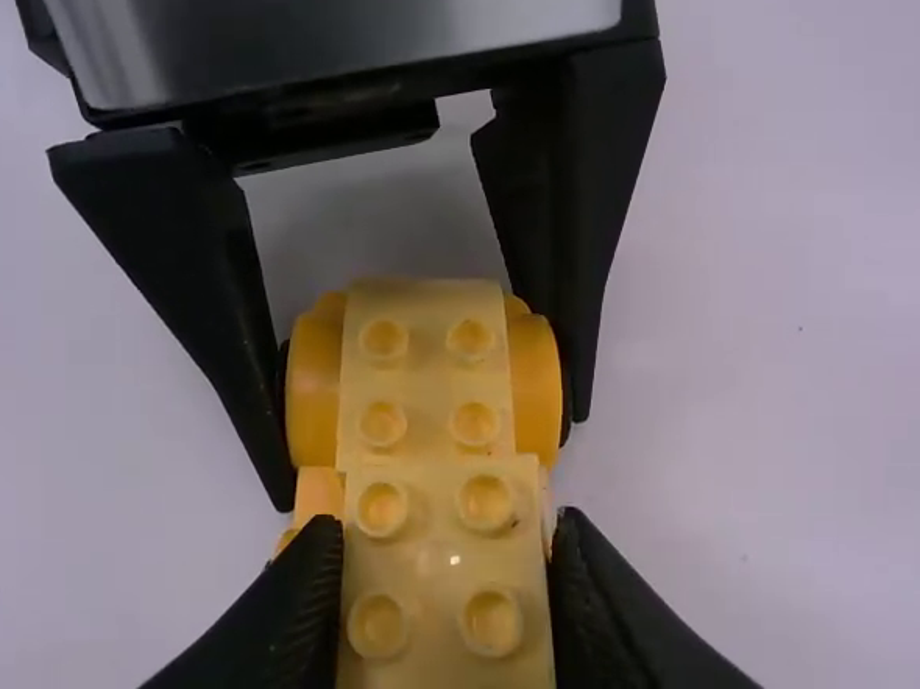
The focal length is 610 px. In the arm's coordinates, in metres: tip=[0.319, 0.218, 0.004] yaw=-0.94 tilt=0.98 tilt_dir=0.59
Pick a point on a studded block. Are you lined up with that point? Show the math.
Studded block: at (451, 566)
Going straight down, the gripper lands at: (446, 546)
Offset right in the image ≈ -0.001 m
Offset up in the image ≈ -0.004 m
Image right, in the arm's axes = (cos(yaw), sin(yaw)) = (cos(-0.94), sin(-0.94)) = (0.590, -0.808)
Image up, in the arm's axes = (-sin(yaw), cos(yaw)) = (0.808, 0.590)
Move = offset right × image right + offset up × image up = -0.001 × (0.590, -0.808) + (-0.004) × (0.808, 0.590) = (-0.004, -0.002) m
Goal = tip + move = (0.319, 0.218) + (-0.004, -0.002) = (0.315, 0.216) m
Distance to move = √((-0.004)² + (-0.002)²) = 0.004 m
Lined up (within 0.02 m)? 0.004 < 0.02, so yes
